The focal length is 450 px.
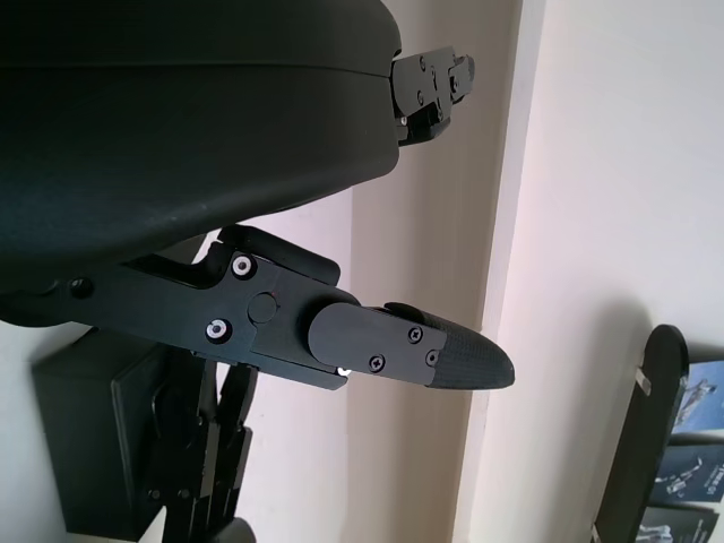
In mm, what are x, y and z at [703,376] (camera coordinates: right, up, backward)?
(338, -105, -434)

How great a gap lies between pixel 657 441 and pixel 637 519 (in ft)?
0.276

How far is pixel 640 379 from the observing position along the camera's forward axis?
465 mm

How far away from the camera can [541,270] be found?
44.1 centimetres

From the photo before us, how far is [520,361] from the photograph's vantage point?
1.529 feet

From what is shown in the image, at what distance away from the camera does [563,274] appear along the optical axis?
443 millimetres

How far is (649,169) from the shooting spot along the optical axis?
0.420 meters

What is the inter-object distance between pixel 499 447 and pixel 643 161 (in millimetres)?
331

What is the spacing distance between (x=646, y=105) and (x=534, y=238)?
15.5 cm

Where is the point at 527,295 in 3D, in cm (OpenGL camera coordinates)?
(16.9, -2.6, -44.8)

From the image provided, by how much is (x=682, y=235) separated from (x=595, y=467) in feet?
0.896

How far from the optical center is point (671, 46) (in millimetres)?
394

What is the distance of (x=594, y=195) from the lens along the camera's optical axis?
42.4cm

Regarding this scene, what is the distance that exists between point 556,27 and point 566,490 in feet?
1.602

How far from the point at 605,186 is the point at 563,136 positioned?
0.213ft

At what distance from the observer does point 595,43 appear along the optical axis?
15.39 inches

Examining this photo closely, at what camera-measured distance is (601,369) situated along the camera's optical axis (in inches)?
18.57

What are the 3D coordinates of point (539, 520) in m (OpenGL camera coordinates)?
(0.211, -0.297, -0.520)
